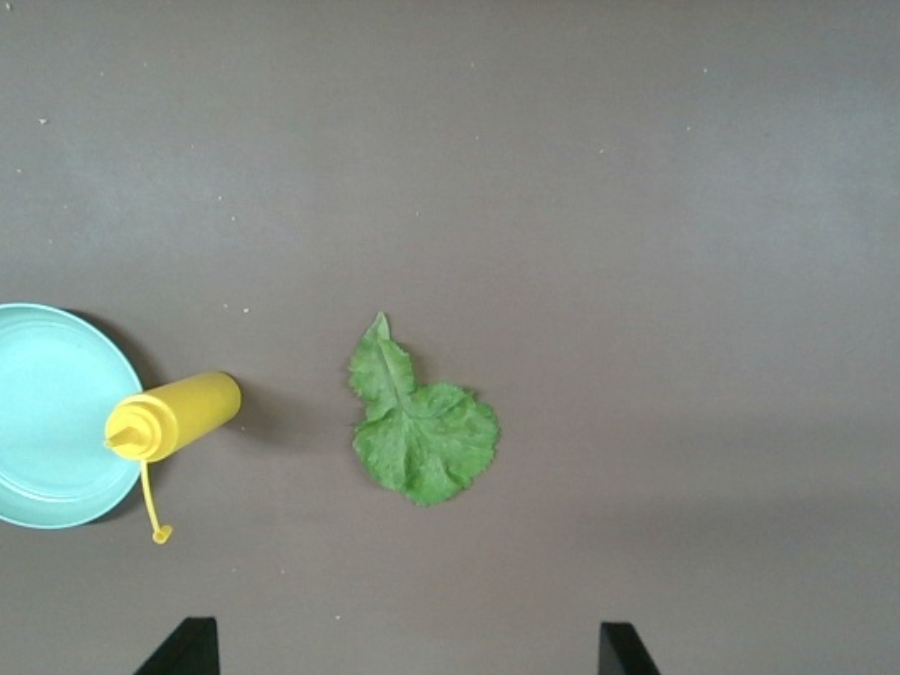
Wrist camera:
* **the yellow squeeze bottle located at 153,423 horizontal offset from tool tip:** 186 mm to the left
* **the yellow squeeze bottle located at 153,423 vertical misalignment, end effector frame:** 14 mm up
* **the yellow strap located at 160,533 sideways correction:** 202 mm to the left
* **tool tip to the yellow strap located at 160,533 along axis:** 300 mm
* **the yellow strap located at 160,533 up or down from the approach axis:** down
